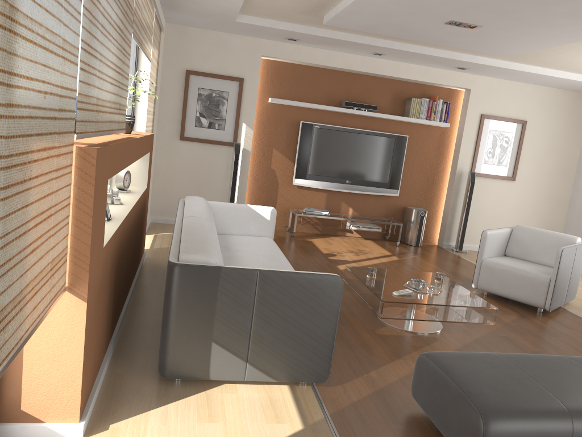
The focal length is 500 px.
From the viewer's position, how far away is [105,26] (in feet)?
7.50

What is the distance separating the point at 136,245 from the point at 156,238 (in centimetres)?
183

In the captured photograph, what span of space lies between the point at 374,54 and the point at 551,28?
256 centimetres

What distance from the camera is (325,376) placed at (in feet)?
8.95

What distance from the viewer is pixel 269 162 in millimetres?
7028

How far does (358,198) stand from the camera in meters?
7.37

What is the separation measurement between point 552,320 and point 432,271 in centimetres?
152

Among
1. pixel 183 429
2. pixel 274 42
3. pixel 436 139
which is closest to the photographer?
pixel 183 429

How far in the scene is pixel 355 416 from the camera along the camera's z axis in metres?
2.53

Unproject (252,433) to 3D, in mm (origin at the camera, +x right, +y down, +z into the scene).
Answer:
(-176, 973, 2279)

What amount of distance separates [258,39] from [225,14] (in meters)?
1.16

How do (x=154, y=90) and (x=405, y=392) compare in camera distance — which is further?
(x=154, y=90)

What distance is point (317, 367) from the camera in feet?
8.88

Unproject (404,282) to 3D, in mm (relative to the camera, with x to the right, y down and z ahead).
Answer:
(919, 516, 4065)

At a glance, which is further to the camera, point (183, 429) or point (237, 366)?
point (237, 366)

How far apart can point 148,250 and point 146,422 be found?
10.2ft

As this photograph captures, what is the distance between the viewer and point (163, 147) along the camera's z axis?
648cm

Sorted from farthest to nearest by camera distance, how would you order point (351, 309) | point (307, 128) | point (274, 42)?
1. point (307, 128)
2. point (274, 42)
3. point (351, 309)

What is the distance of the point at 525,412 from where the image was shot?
213 centimetres

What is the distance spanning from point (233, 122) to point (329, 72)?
153 centimetres

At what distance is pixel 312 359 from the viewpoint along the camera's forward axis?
106 inches

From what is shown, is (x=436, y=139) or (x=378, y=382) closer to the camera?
(x=378, y=382)

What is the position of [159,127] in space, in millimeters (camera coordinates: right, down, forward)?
(-1672, -1157, 6432)
